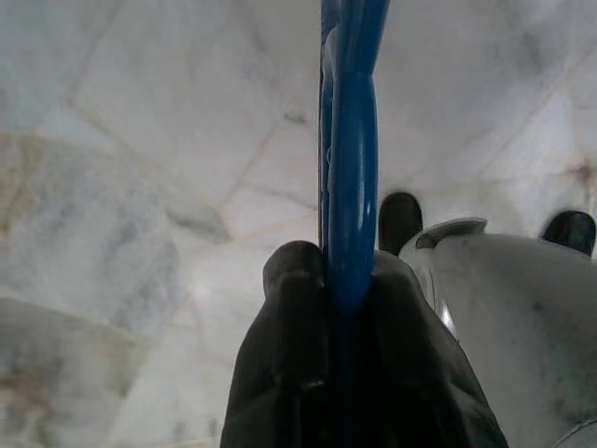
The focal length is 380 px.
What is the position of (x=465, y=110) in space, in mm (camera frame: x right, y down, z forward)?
(262, -181, 600)

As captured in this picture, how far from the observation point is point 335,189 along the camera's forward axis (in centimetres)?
6.9

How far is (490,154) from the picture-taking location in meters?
0.611

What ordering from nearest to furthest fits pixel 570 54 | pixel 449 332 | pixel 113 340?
pixel 449 332
pixel 570 54
pixel 113 340

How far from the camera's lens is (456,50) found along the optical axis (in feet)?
1.911

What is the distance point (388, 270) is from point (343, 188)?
2.0 cm

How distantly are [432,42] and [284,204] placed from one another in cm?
34.6

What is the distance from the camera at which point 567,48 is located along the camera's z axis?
578 millimetres

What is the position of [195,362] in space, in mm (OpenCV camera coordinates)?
(-200, 260, 714)

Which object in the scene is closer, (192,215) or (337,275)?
(337,275)

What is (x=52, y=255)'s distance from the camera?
2.256 ft

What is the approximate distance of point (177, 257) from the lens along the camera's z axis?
0.675 meters

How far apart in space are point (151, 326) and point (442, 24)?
71.1cm

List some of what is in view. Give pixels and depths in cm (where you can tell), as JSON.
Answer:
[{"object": "blue hanger", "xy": [350, 148]}, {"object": "marble floor", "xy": [141, 187], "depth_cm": 65.5}]

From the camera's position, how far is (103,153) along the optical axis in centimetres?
64.7

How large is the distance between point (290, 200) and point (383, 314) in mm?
582

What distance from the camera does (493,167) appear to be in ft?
2.014

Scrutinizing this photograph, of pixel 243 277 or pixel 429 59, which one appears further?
pixel 243 277
